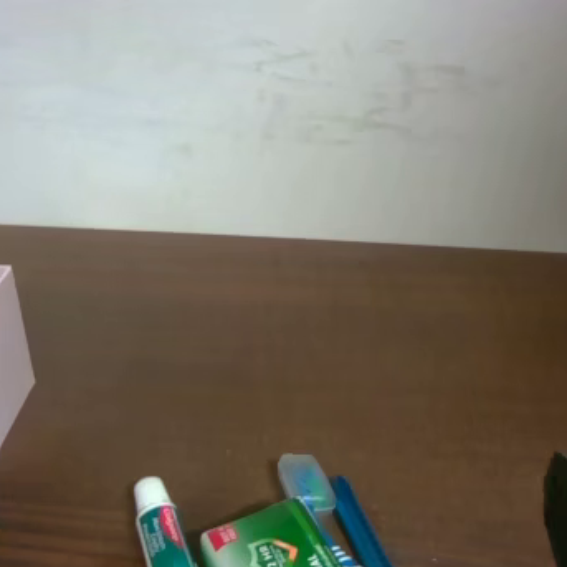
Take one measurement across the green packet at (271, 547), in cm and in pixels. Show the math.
Real size: about 5.8 cm
Edge pixels: (200, 547), (326, 547)
Apparent size = 326 - 200 = 126 px
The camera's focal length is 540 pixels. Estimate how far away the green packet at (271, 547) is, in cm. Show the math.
Distance from the camera = focal length * real size / apparent size = 540 * 5.8 / 126 = 24.9 cm
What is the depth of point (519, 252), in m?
0.629
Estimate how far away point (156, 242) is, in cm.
60.9
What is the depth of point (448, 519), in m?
0.296
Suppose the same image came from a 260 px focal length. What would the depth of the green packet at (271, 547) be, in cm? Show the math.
Distance from the camera = focal length * real size / apparent size = 260 * 5.8 / 126 = 12.0 cm
